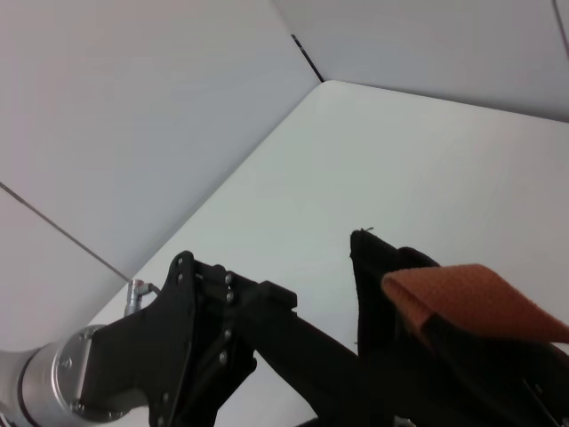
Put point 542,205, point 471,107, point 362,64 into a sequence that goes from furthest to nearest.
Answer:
point 362,64 > point 471,107 > point 542,205

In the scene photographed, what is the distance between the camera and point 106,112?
2.185 ft

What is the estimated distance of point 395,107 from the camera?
2.150 ft

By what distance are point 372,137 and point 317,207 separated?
111 millimetres

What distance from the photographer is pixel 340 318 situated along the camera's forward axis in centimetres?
48.8

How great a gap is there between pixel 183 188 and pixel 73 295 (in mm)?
202

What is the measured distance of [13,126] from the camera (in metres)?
0.616

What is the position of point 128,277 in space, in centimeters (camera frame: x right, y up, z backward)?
(-22.5, -8.7, -74.8)

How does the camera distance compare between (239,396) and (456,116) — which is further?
(456,116)

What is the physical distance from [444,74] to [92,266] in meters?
0.499

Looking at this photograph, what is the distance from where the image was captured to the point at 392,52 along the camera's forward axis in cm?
62.6

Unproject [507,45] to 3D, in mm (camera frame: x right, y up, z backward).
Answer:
(195, 152, -489)

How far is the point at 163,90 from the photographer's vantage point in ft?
2.280

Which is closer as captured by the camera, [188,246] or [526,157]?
[526,157]

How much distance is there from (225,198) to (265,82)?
0.589 feet

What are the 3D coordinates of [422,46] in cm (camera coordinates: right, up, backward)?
(14.1, 18.0, -57.8)

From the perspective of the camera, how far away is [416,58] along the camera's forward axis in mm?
603

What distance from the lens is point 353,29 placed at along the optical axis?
64.4 centimetres

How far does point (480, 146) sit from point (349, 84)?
26.5 centimetres

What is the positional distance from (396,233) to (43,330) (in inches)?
18.99

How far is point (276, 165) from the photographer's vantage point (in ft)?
2.347

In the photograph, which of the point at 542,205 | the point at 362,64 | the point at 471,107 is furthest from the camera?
the point at 362,64
